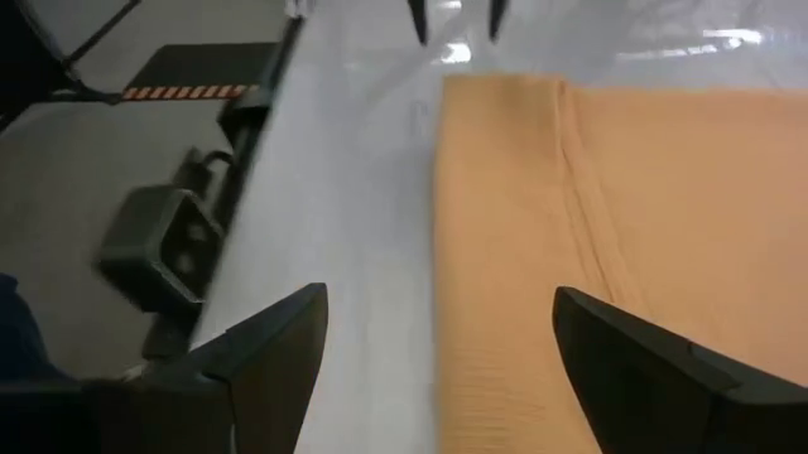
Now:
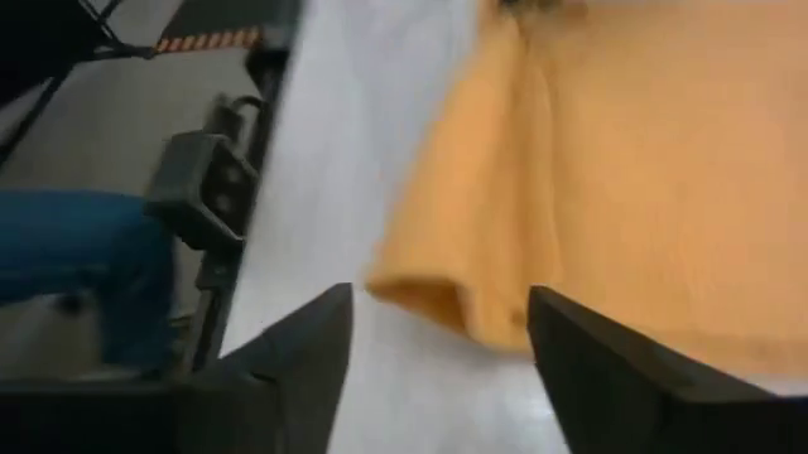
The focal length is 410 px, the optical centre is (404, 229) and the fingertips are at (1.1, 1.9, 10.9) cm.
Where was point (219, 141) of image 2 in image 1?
[185, 197]
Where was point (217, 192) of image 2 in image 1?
[180, 250]
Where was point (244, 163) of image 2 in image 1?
[211, 221]
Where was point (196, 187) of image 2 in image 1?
[156, 244]
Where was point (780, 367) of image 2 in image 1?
out of view
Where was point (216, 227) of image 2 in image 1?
[174, 289]
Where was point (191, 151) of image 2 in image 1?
[153, 207]
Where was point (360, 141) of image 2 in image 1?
[334, 206]
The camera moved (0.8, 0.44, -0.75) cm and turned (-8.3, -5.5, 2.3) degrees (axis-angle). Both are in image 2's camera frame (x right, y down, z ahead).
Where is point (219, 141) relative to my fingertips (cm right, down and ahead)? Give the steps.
Same point in image 1: (185, 197)
Lens distortion: small
Without the rotation = (185, 197) rotated by (8.3, 5.5, -2.3) degrees = (227, 147)
Shift in x = 227 - 219 = 8 px, too small to triangulate
Estimated depth ≈ 20.5 cm
Right of the camera ≈ -9.4 cm
Down from the camera ≈ -4.4 cm
Offset = (right, down, depth) - fingertips = (-9.4, -4.4, 20.5) - (1.1, 1.9, 10.9) = (-10.5, -6.3, 9.6) cm
Between the fingers? no
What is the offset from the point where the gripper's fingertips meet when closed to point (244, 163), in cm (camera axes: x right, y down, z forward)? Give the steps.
Same point in image 1: (211, 221)
Lens distortion: small
Without the rotation = (211, 221) rotated by (8.3, 5.5, -2.3) degrees = (254, 169)
Shift in x = 254 - 244 = 10 px
Pixels from centre = 254 - 404 = -150 px
Depth = (focal length · move right - pixels from centre · move ahead) / shift = (410 · 0.8 - (-150) · (-0.75)) / 10 = (328 - 112.5) / 10 = 215.5 / 10 = 21.6 cm
Right of the camera = (x - centre x) · depth / focal length = (244 - 404) · 21.6 / 410 = -8.4 cm
Down from the camera = (y - centre y) · depth / focal length = (163 - 229) · 21.6 / 410 = -3.5 cm
Offset = (right, down, depth) - fingertips = (-8.4, -3.5, 21.6) - (1.1, 1.9, 10.9) = (-9.5, -5.4, 10.7) cm
Between the fingers? no
